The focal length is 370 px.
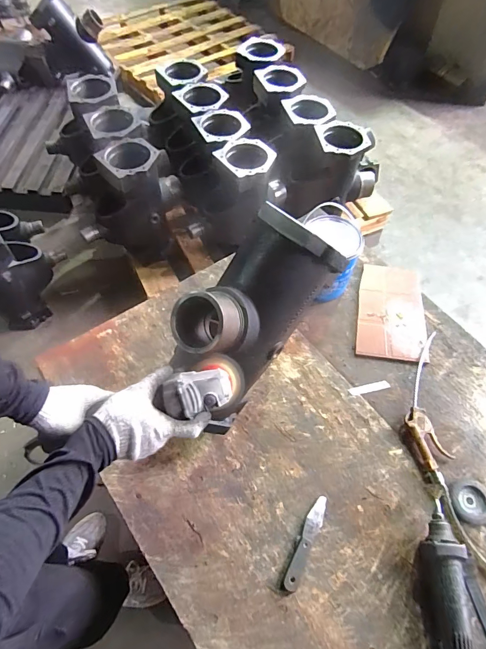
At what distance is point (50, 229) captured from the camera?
75.34 inches

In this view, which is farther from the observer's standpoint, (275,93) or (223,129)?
(275,93)

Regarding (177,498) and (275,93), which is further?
(275,93)

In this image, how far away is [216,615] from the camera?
62.8cm

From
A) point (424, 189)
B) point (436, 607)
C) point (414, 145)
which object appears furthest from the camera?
point (414, 145)

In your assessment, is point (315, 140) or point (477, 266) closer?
point (315, 140)

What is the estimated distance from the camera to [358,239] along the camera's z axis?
92.3 centimetres

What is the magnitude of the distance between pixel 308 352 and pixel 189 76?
1.365 metres

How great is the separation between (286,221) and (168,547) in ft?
2.085

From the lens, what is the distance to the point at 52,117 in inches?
91.84

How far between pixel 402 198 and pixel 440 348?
4.574 feet

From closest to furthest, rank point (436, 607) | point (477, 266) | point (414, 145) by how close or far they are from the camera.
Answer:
point (436, 607)
point (477, 266)
point (414, 145)

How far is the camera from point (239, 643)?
60.7 cm

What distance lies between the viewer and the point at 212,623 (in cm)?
62.0

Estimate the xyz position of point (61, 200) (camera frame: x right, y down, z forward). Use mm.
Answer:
(-939, -627, 1969)

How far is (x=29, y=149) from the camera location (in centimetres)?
200.9

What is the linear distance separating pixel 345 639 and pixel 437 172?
2.325 metres

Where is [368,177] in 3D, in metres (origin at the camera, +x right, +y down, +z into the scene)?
(0.504, -0.582, 1.553)

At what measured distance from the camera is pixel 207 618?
62.5 centimetres

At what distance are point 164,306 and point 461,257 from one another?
1.577 meters

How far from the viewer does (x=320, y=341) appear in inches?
37.98

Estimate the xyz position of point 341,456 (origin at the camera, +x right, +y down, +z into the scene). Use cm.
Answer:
(21.8, 29.6, 79.9)

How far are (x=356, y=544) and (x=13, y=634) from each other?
1.949 feet
